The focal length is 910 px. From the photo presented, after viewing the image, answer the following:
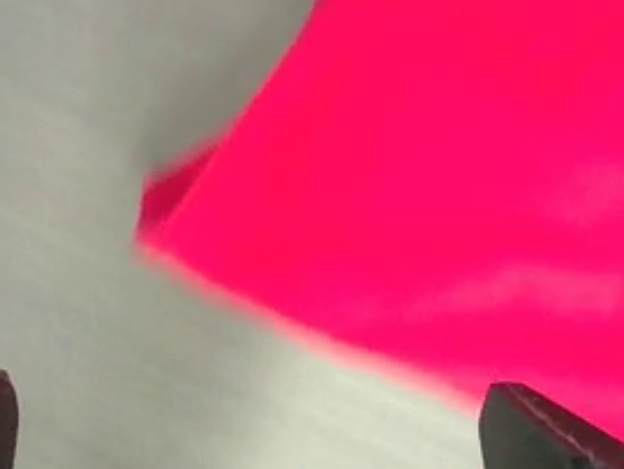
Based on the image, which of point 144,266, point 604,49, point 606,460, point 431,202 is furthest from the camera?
point 144,266

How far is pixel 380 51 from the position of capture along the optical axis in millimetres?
256

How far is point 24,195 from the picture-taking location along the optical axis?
0.954ft

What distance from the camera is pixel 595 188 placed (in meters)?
0.26

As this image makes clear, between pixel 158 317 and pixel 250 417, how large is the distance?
46 millimetres

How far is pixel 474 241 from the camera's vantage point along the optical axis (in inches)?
10.63

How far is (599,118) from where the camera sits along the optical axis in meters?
0.25

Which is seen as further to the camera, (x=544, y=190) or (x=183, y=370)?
(x=183, y=370)

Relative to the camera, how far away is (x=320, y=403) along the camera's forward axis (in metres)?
0.30

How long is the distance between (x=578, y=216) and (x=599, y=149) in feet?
0.07

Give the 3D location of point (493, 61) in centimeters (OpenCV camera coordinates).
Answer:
(4.9, -4.7, 25.2)

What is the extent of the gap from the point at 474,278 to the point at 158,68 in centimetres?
11.3

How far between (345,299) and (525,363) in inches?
2.32

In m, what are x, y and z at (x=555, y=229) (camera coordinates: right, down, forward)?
(0.070, -0.001, 0.265)

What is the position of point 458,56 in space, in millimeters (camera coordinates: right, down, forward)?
(40, -48, 253)

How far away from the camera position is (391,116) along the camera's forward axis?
26.2 centimetres

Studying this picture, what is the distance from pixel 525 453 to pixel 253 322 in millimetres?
177

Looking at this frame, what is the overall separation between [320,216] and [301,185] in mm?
11

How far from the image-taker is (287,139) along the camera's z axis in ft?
0.88

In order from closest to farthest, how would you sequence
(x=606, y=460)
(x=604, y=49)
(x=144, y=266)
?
(x=606, y=460)
(x=604, y=49)
(x=144, y=266)

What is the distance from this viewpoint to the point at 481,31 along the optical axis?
0.821 feet

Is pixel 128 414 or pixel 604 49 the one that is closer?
pixel 604 49
